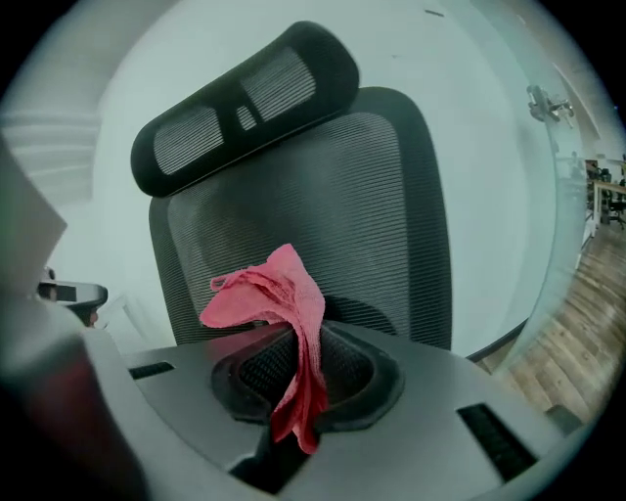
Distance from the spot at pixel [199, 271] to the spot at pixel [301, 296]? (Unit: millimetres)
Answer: 221 millimeters
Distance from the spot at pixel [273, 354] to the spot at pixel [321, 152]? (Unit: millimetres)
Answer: 208 millimeters
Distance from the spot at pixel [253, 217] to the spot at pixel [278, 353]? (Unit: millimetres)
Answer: 164 millimeters
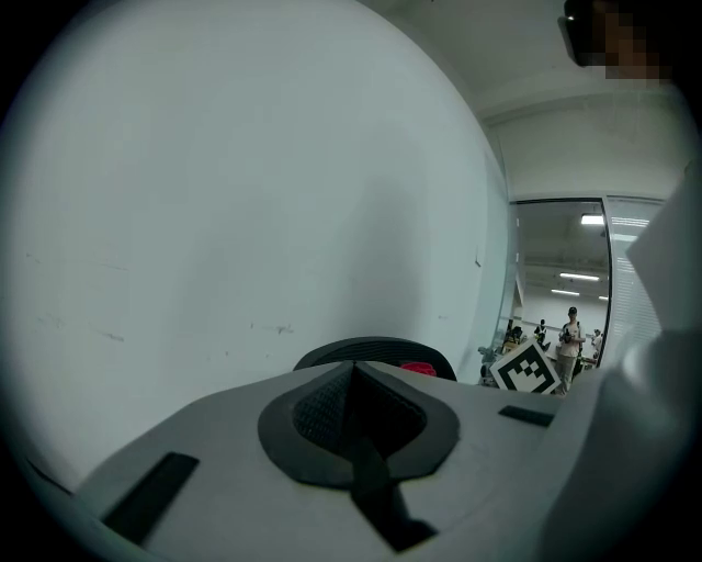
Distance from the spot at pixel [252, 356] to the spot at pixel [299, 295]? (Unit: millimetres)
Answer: 122 millimeters
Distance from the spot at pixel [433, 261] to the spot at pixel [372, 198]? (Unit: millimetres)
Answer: 266 millimeters
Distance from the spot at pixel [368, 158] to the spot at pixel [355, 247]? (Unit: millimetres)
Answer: 201 millimeters
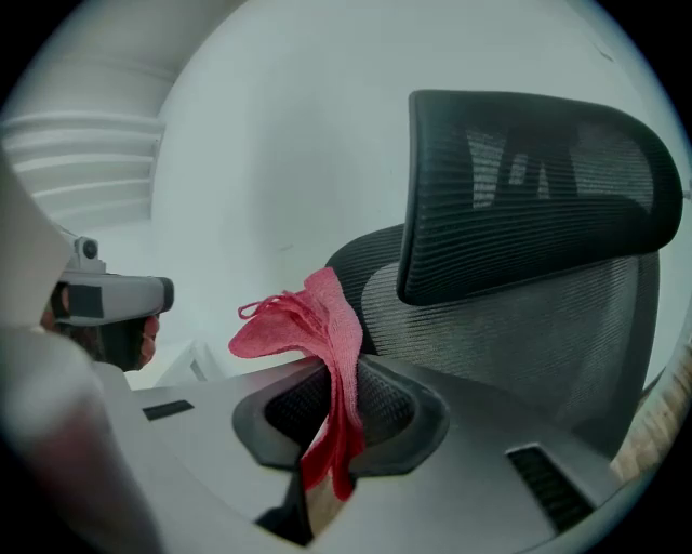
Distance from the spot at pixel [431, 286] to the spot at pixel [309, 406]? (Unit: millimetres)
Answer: 96 millimeters
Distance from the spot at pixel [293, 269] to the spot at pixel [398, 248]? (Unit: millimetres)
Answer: 214 millimeters
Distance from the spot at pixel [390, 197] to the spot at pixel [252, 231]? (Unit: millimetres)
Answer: 298 millimeters
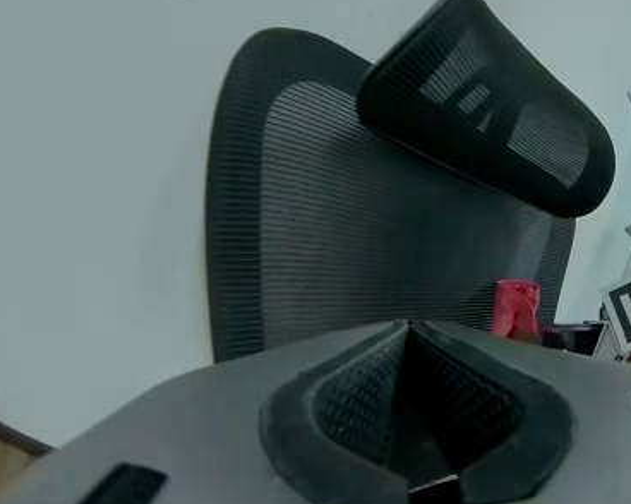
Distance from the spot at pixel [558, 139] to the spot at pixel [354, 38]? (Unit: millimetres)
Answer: 282 millimeters
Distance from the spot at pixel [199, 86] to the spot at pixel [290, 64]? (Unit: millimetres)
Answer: 124 millimeters
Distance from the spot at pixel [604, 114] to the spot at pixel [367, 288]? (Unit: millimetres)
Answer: 753 millimeters
